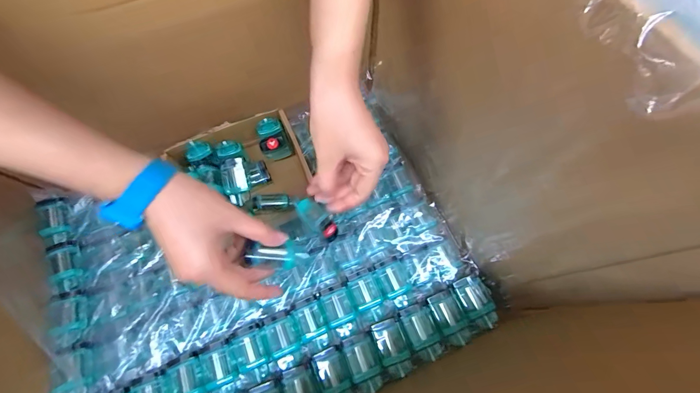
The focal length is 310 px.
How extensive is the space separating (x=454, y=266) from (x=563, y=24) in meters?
0.28

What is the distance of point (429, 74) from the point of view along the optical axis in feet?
1.10

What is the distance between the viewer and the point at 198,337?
0.37 meters

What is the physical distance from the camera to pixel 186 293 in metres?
0.40

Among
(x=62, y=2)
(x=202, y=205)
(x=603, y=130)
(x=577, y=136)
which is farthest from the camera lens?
(x=62, y=2)

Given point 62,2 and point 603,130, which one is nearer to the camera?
point 603,130

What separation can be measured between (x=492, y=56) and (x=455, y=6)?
5.6cm

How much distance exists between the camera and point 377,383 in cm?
33.4

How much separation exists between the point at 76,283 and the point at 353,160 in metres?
0.37

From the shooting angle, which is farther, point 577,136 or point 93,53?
point 93,53

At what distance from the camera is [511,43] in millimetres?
232

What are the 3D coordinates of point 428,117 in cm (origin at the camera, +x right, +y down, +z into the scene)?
(9.2, -9.3, 36.6)

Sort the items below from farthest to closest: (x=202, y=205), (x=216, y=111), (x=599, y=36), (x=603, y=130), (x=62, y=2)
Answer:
(x=216, y=111) → (x=62, y=2) → (x=202, y=205) → (x=603, y=130) → (x=599, y=36)

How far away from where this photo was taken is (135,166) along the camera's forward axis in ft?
0.77

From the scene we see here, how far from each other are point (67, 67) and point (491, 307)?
50.0 centimetres

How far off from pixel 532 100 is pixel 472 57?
0.231 feet

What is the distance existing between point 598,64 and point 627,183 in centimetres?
7.5

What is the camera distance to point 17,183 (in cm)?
38.4

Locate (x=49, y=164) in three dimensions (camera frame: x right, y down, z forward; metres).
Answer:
(-0.203, -0.022, 0.211)

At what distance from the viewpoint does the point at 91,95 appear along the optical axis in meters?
0.32

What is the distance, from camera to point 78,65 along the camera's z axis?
30.8 centimetres

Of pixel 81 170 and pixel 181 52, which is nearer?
pixel 81 170

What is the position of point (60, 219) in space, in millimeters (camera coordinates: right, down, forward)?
(-364, 29, 393)
